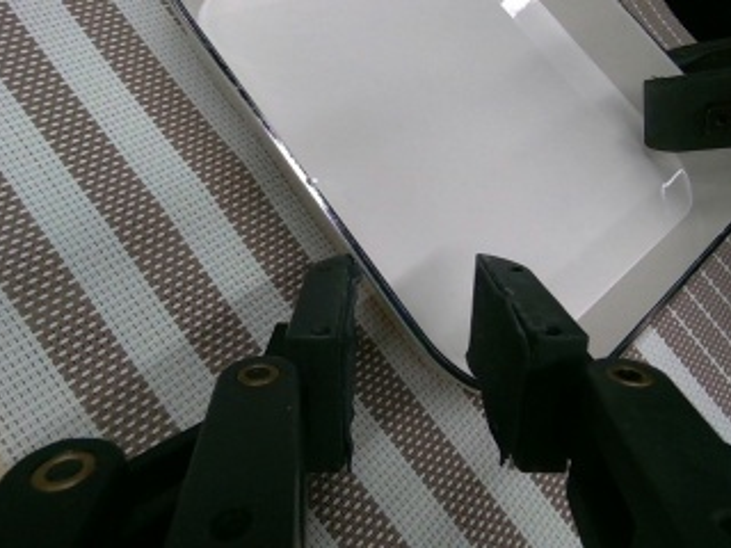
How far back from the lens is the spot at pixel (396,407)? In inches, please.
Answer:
4.6 inches
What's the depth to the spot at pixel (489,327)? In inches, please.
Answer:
3.3 inches
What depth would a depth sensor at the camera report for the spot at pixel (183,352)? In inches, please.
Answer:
4.2 inches
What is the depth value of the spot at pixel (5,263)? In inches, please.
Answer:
4.0 inches
